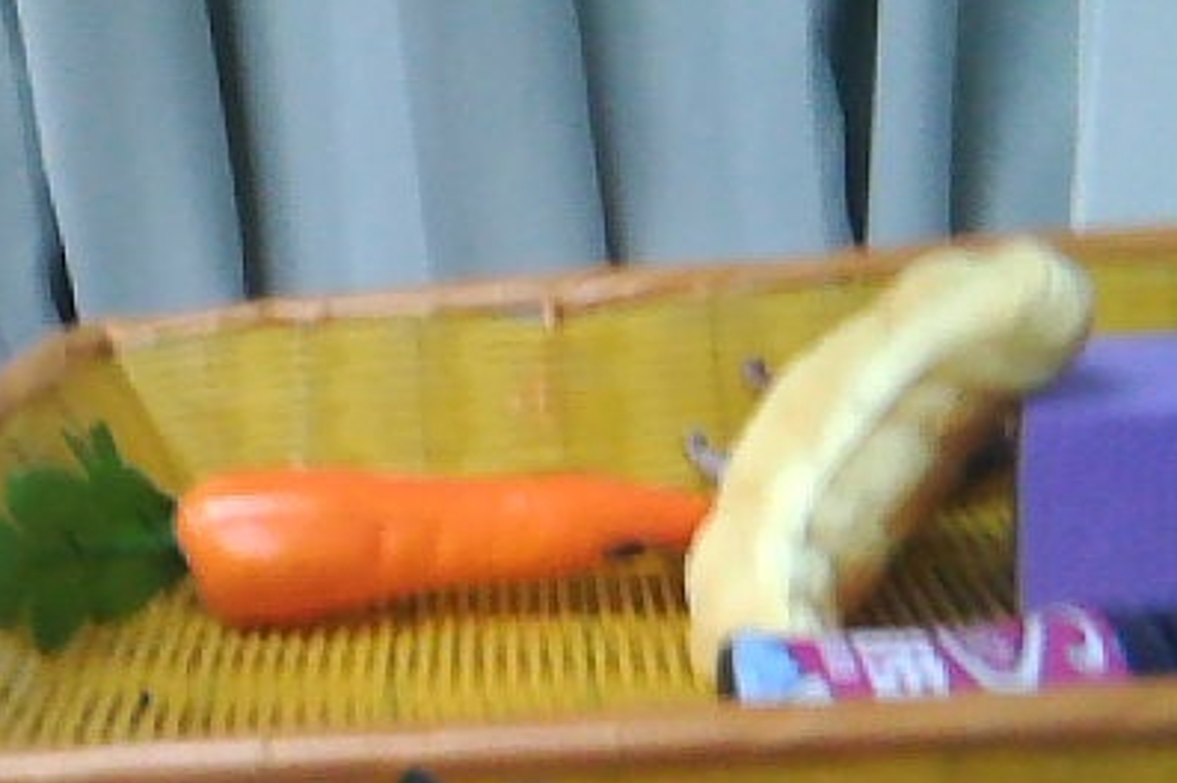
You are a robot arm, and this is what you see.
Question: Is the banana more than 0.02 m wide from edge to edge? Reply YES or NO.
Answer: YES

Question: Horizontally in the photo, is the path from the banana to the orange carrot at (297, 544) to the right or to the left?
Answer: Left

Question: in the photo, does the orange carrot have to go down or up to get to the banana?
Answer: Up

